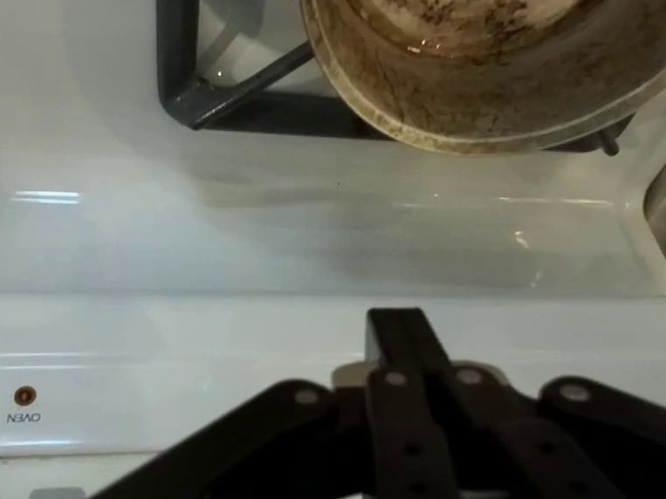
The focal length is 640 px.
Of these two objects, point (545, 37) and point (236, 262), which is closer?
point (545, 37)

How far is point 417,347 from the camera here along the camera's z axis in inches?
5.73

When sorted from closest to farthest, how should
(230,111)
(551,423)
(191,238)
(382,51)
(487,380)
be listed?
(551,423) → (487,380) → (382,51) → (230,111) → (191,238)

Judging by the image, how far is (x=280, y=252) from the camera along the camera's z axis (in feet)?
1.195

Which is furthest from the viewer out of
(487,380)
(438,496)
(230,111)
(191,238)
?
(191,238)

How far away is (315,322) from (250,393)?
0.042 metres

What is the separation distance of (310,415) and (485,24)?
0.742 ft

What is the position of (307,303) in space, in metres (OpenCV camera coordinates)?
(-0.011, 0.024, 0.279)

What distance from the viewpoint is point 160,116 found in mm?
328

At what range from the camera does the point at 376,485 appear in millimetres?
89

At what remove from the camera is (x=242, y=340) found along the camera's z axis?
0.262 m

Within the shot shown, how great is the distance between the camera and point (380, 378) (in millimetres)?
128

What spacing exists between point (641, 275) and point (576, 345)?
0.136m

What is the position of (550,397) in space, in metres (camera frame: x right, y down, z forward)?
(0.040, 0.028, 0.122)

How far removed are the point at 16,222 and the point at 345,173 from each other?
0.182 metres

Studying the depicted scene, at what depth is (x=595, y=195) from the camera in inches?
16.53

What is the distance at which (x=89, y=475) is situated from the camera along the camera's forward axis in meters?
0.226

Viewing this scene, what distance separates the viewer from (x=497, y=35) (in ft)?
0.958

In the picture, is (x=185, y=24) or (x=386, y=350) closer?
(x=386, y=350)

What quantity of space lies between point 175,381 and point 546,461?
0.585 ft

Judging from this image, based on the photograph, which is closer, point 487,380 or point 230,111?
point 487,380

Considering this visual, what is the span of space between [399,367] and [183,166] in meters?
0.246

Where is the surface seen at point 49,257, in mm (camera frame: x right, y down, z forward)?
(-151, 4, 330)
